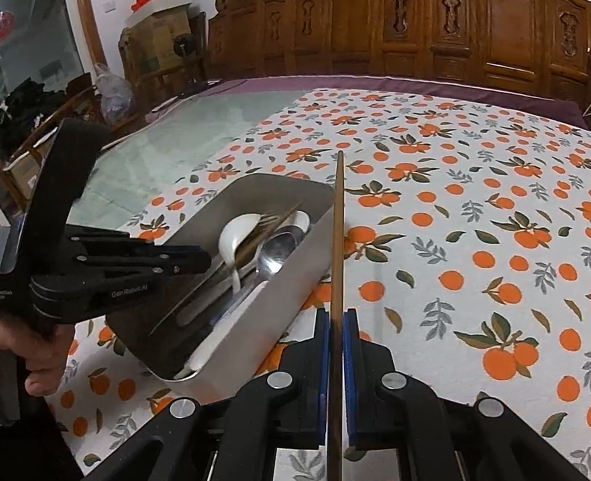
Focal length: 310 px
- deeper object, the metal tray @ (256, 326) vs the chairs @ (489, 27): The chairs
- the point at (103, 249) camera distance: 207 mm
- depth difference (the tablecloth @ (539, 230) farther than the dark chopstick @ (336, 286)): 104 mm
- far object the point at (482, 277) vs the point at (252, 77): The point at (252, 77)
- the point at (99, 98) distance from lens: 1521 mm
- lens-to-point at (170, 144) distance: 657 mm
- camera range to the point at (153, 355): 236 mm
